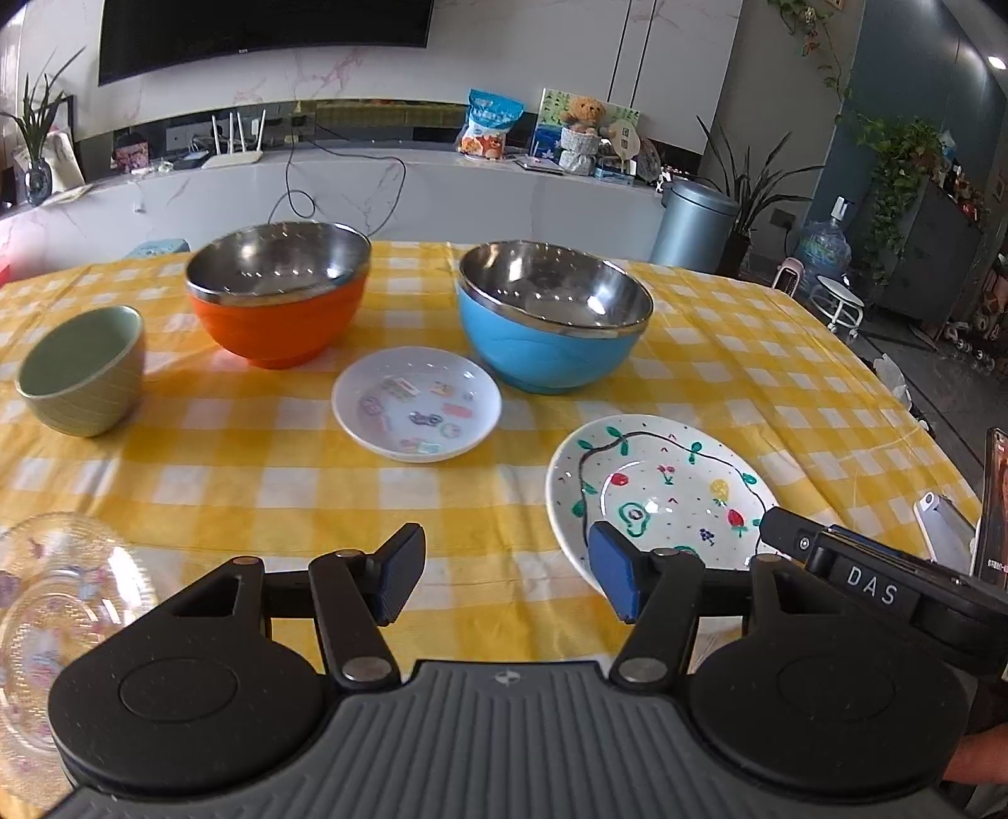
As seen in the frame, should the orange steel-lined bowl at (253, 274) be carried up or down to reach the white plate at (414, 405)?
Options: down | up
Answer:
down
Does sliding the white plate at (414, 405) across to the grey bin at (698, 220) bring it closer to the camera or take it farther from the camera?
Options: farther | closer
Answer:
farther
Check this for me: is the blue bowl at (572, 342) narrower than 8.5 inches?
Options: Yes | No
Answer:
Yes
